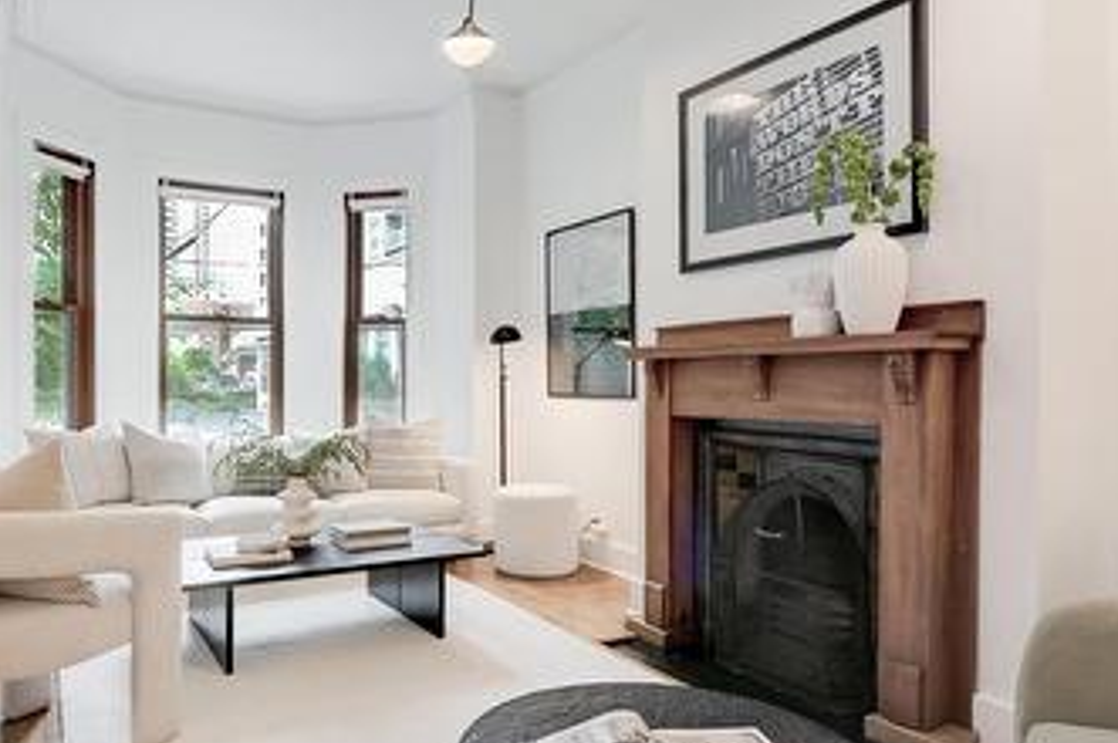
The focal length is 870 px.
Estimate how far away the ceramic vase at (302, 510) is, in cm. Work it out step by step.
Endpoints: (296, 477), (303, 551)
Actual span ≈ 30.4 cm
Apparent span = √((303 - 296)² + (551 - 477)²) = 74 px
Depth = focal length × actual span / apparent span = 870 × 30.4 / 74 = 357.4 cm
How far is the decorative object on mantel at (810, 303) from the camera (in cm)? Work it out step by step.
Endpoints: (813, 270), (813, 337)
Actual span ≈ 21.9 cm
Apparent span = 337 - 270 = 67 px
Depth = focal length × actual span / apparent span = 870 × 21.9 / 67 = 284.4 cm
